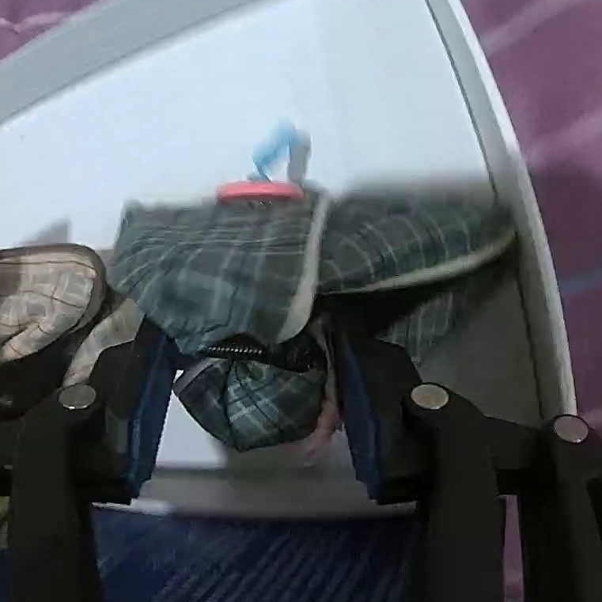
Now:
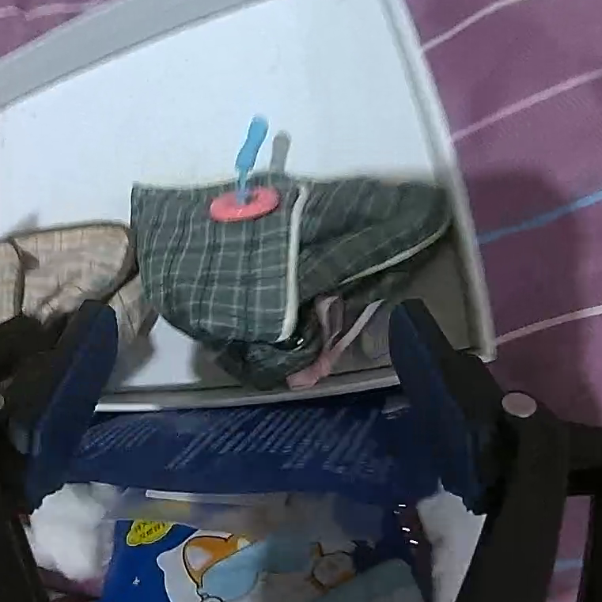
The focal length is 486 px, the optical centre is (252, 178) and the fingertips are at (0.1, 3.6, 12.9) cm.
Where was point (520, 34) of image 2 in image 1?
[591, 22]
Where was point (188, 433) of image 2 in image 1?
[167, 564]
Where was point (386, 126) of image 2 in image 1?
[431, 141]
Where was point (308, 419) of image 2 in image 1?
[323, 560]
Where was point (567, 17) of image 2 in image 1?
out of view
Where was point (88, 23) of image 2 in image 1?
[82, 26]
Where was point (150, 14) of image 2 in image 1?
[152, 15]
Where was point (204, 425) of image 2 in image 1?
[188, 551]
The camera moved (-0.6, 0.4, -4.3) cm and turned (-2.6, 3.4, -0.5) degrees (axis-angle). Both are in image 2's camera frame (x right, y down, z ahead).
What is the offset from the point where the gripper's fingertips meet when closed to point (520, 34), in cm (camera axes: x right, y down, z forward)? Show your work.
Same point in image 1: (591, 22)
Lens distortion: too large to triangulate
Estimated depth ≈ 16.5 cm
Right of the camera ≈ 10.6 cm
Down from the camera ≈ -5.7 cm
From the fingertips = (right, down, depth) − fingertips = (10.6, -5.7, 16.5) − (0.1, 3.6, 12.9) = (10.5, -9.3, 3.6) cm
Would the fingertips close on that exact spot? no
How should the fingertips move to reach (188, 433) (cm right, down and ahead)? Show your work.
Same point in image 1: (167, 564)
Lens distortion: too large to triangulate
Estimated depth ≈ 13.2 cm
Right of the camera ≈ -1.9 cm
Down from the camera ≈ 7.7 cm
From the fingertips = (right, down, depth) − fingertips = (-1.9, 7.7, 13.2) − (0.1, 3.6, 12.9) = (-2.0, 4.1, 0.3) cm
Would the fingertips close on that exact spot? no
